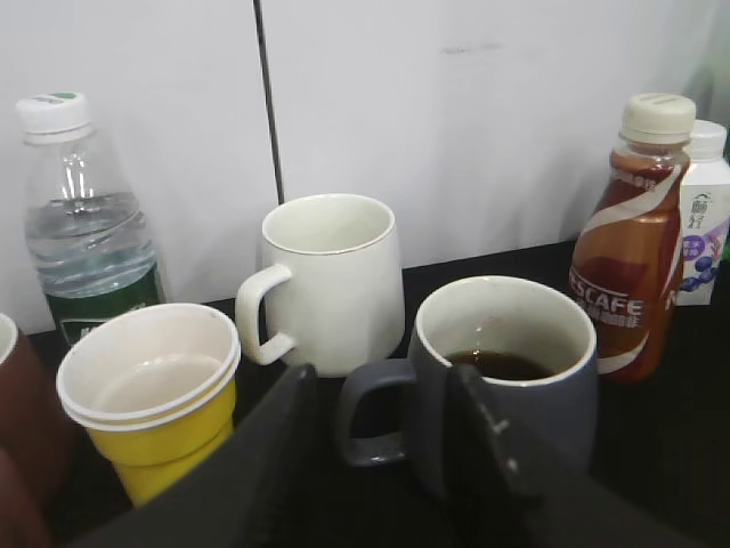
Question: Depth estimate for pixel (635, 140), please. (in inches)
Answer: about 11.2 in

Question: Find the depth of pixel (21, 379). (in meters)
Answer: about 0.256 m

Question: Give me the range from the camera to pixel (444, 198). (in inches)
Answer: about 17.3 in

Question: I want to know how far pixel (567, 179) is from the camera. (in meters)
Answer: about 0.461 m

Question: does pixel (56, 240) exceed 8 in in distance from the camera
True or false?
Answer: true

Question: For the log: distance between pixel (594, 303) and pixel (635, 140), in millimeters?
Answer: about 90 mm

